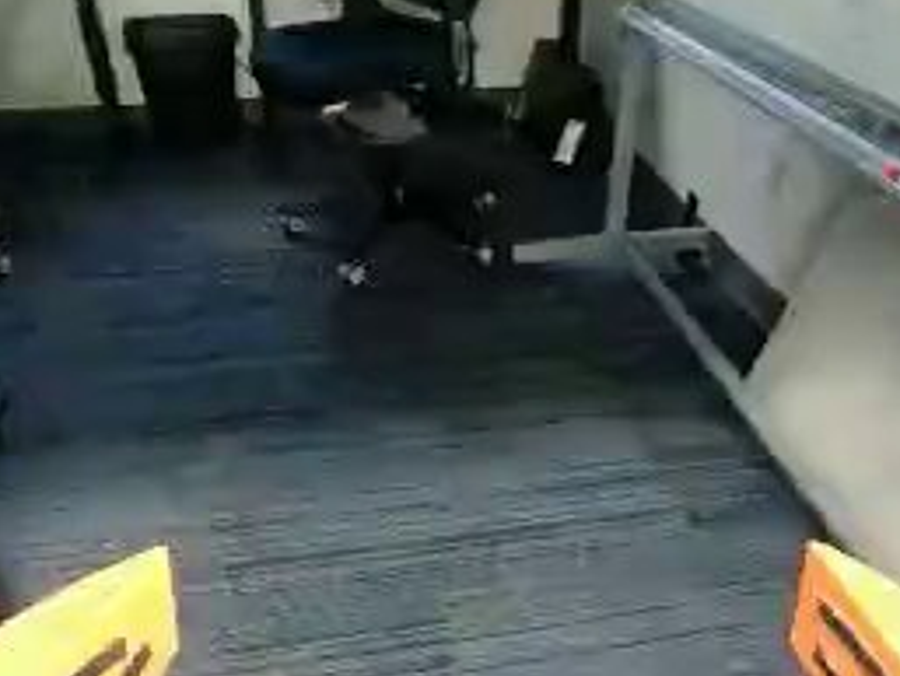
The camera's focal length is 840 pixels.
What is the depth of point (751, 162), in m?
2.03
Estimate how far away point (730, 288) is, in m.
2.16
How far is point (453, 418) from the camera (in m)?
1.72
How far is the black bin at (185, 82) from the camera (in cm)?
285.2
